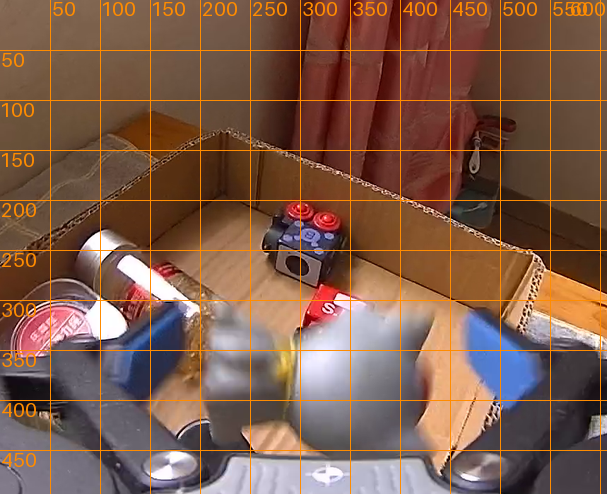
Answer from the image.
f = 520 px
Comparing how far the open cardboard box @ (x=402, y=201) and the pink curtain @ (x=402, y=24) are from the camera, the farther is the pink curtain.
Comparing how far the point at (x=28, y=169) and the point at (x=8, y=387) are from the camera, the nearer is the point at (x=8, y=387).
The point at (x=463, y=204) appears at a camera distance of 113 centimetres.
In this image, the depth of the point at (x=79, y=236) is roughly 30 centimetres.
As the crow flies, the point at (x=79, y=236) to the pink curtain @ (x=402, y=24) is 58 centimetres.
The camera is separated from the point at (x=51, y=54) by 40 centimetres.
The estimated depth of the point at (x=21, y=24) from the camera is 35 centimetres.
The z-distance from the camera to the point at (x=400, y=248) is 37 centimetres.
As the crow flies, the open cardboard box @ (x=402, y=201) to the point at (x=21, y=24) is 33 centimetres.
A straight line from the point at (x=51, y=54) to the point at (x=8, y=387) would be 40 centimetres long.
